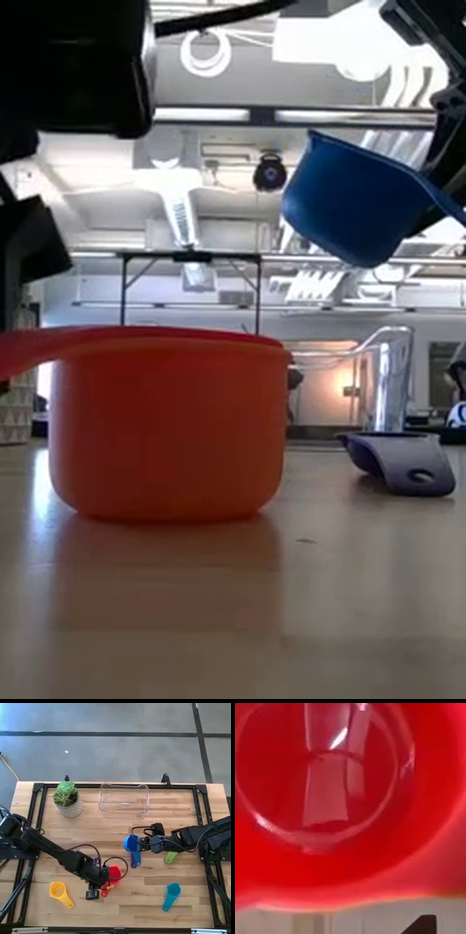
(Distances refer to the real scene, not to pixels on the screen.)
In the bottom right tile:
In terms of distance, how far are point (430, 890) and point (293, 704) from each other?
0.075 m

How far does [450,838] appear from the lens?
0.276ft

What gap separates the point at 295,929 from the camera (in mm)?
143

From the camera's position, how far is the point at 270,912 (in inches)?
5.64

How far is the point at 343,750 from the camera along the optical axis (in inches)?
5.23

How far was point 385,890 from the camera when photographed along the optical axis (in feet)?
0.283

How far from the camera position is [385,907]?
0.472 ft

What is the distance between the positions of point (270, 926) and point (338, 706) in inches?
2.91

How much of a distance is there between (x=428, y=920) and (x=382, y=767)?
0.052 m

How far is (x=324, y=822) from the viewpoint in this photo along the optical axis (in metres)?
0.130

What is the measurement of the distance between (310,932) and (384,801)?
0.052 m

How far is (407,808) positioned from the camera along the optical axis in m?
0.122

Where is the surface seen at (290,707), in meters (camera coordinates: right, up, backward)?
(-0.017, 0.032, -0.133)

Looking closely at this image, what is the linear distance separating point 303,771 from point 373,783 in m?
0.021

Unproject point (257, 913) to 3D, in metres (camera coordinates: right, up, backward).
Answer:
(-0.030, -0.032, -0.143)

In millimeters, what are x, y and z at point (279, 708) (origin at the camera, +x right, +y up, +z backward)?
(-20, 32, -133)

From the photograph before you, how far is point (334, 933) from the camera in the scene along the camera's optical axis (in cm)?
14.3
